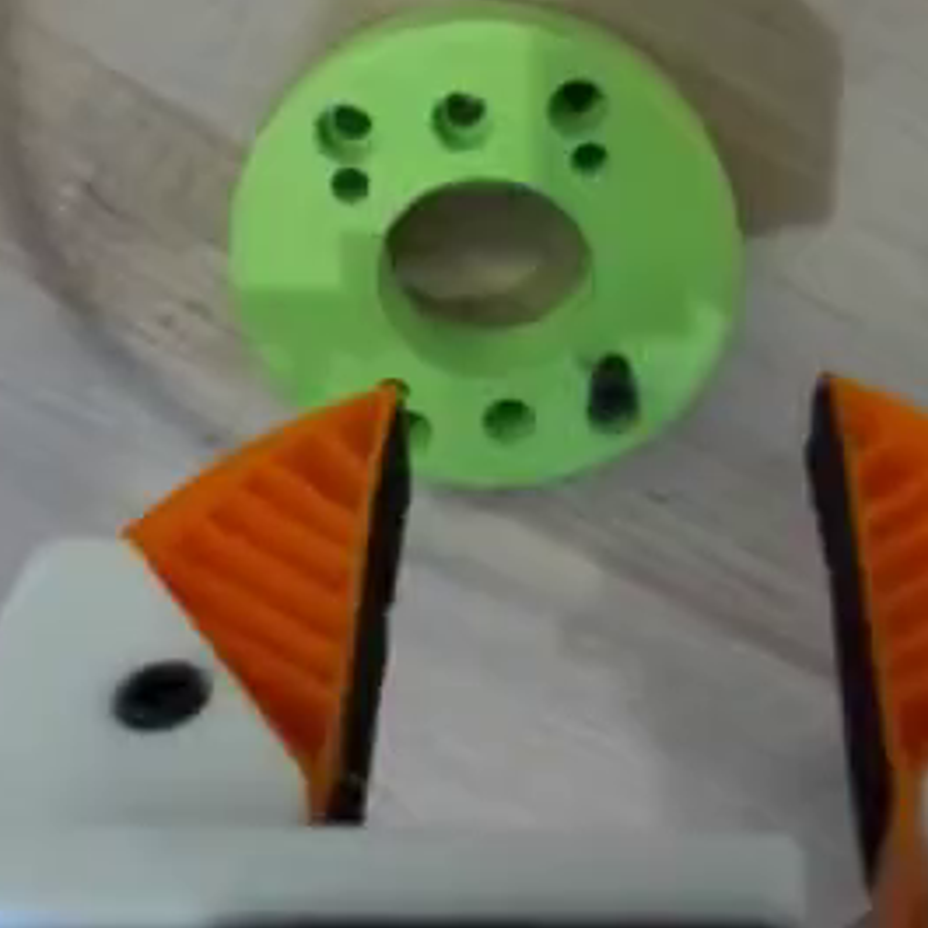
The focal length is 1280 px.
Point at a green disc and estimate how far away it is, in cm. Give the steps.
Position in the image: (481, 131)
Edge pixels: (274, 116), (712, 366)
Span in the image = √((712 − 274)² + (366 − 116)²) = 504 px
Real span ≈ 8.7 cm
Distance from the camera = focal length × real span ÷ span in the image = 1280 × 8.7 ÷ 504 = 22.1 cm
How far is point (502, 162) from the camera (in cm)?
21.2
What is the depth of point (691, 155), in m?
0.214
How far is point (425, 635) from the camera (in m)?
0.283
